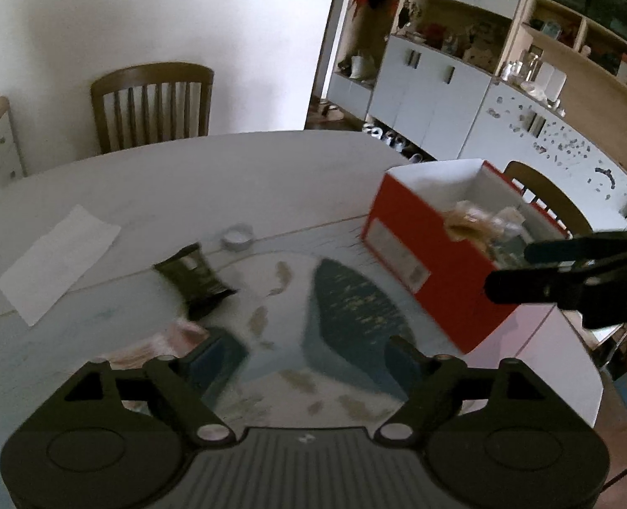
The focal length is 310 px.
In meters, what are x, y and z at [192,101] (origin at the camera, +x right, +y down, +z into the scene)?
(-0.449, -0.580, 1.006)

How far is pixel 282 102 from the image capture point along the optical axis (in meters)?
1.291

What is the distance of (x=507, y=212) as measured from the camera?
17.20 inches

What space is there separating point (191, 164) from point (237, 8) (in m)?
0.878

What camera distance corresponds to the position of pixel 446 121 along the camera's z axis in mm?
1979

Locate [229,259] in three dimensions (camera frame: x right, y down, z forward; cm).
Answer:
(-9.5, 0.6, 34.6)

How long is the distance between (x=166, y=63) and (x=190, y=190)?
80.4 cm

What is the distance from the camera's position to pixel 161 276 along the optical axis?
30.7 centimetres

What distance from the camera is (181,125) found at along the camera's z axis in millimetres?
1051

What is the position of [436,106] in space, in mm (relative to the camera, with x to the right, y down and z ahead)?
(916, -1108, 2002)

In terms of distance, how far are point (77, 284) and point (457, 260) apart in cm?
40.9

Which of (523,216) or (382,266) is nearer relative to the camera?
(382,266)

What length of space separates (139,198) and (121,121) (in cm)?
82.3

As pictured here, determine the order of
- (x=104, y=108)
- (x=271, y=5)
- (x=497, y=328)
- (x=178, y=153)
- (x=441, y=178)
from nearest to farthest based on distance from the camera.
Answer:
(x=497, y=328) → (x=441, y=178) → (x=178, y=153) → (x=104, y=108) → (x=271, y=5)

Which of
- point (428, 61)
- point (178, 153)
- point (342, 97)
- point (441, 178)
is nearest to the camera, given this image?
point (441, 178)

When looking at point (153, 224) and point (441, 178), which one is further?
point (441, 178)

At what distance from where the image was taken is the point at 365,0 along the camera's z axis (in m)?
2.245

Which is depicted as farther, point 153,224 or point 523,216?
point 523,216

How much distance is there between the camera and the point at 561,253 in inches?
6.97

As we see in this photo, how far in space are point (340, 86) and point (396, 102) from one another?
0.748 m

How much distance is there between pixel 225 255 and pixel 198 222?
6.8cm

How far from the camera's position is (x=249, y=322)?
296 mm

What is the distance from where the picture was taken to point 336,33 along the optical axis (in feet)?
8.155
